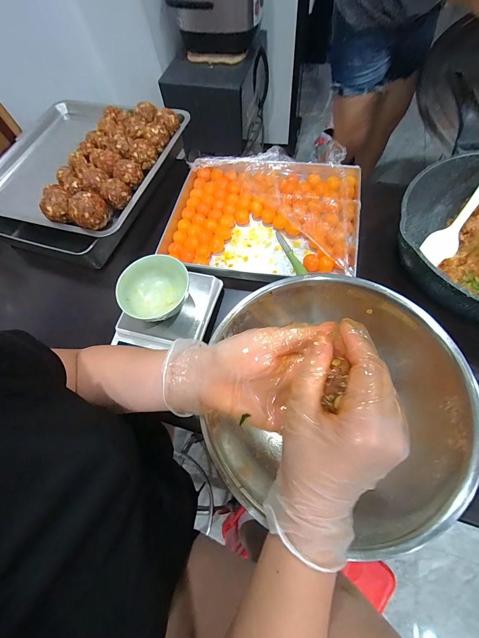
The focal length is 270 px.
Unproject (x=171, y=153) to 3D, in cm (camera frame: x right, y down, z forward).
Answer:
(-15.4, -37.5, 60.6)

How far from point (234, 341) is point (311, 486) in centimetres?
11.6

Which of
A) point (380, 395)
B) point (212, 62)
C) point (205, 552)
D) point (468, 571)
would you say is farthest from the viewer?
point (212, 62)

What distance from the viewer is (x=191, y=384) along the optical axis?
0.23m

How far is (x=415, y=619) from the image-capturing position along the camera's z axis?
867 mm

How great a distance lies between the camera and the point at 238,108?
1.12 metres

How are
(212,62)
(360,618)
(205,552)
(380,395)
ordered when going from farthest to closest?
(212,62) → (205,552) → (360,618) → (380,395)

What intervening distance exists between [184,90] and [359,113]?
0.71 m

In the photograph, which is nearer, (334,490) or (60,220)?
(334,490)

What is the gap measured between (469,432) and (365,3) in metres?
1.17

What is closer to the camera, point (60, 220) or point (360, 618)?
point (360, 618)

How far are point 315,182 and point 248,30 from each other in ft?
3.17

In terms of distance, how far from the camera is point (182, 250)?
1.798 feet

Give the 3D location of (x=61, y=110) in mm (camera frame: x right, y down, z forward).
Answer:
(-484, -567, 730)

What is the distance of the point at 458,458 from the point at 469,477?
2.3 cm

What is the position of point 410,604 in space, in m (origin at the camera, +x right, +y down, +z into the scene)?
(0.561, 0.941, 0.883)

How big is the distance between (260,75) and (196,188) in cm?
108.3

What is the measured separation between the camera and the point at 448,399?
0.32 meters

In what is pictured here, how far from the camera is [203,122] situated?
1.14m

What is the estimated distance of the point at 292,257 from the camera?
0.52m

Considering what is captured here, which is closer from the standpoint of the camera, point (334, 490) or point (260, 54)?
point (334, 490)

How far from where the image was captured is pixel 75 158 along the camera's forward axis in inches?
22.24

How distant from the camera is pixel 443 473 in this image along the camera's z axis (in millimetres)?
294
